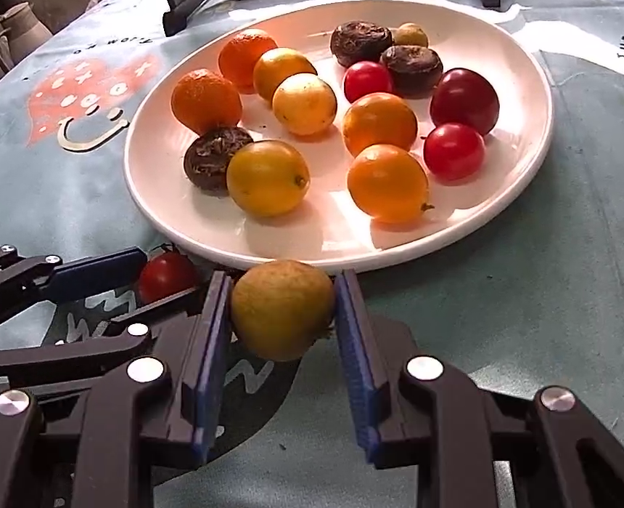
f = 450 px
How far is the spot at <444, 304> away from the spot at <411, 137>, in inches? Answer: about 3.4 inches
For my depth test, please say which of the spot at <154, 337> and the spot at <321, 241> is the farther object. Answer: the spot at <321, 241>
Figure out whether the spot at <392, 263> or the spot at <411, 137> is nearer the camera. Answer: the spot at <392, 263>
